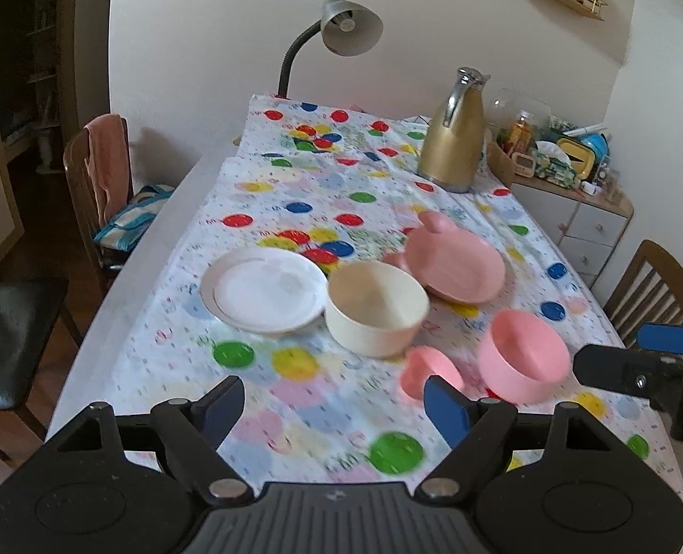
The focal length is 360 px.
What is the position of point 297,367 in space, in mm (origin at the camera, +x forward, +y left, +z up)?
(364, 45, -93)

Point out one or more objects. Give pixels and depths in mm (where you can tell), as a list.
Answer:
- desk lamp (346, 27): 691 mm
- cream bowl (376, 309): 443 mm
- white plate (265, 290): 445 mm
- pink bowl (523, 357): 419 mm
- gold thermos jug (452, 137): 732 mm
- small pink heart-shaped dish (428, 369)

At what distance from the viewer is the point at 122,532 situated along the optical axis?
0.129 feet

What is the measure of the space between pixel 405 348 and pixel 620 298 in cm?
115.8

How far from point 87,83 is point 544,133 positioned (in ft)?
8.880

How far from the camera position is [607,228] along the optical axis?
1046 millimetres

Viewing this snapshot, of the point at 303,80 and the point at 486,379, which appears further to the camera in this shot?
the point at 303,80

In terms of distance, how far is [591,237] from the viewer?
106.4cm

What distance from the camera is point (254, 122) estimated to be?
2.769 feet

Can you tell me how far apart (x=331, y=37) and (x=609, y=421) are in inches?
35.22

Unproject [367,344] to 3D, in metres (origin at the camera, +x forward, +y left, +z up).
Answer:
(0.366, -0.027, -0.069)

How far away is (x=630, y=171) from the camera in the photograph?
101.4 cm

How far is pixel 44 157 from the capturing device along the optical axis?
6.874 ft

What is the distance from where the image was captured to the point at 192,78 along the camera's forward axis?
0.969 m

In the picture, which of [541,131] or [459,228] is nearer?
[459,228]

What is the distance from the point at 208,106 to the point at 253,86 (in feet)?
0.530

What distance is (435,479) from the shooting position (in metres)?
0.061

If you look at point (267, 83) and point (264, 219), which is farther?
point (267, 83)
